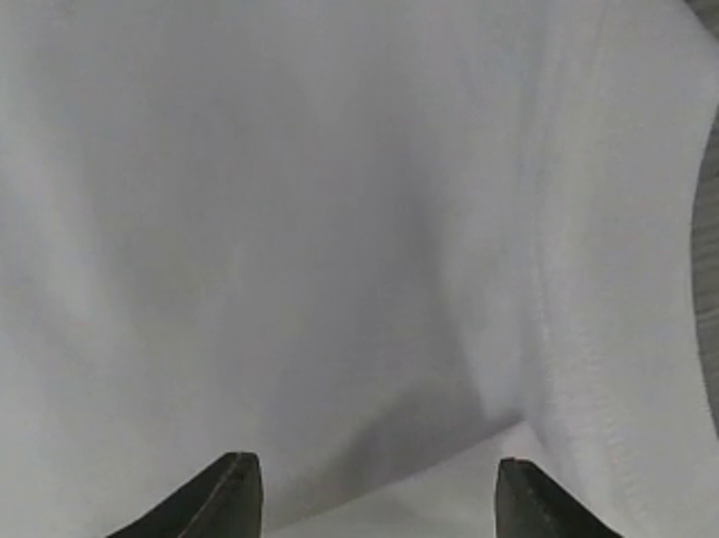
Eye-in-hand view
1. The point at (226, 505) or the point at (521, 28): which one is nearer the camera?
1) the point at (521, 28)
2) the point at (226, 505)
2
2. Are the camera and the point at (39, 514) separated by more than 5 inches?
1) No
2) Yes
2
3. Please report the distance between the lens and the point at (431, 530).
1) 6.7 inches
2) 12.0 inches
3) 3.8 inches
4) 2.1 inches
1
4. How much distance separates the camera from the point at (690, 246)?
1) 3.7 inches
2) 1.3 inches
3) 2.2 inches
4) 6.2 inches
4
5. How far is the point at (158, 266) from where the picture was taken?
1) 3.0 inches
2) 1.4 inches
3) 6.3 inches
3
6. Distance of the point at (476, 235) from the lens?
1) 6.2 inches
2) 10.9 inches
1
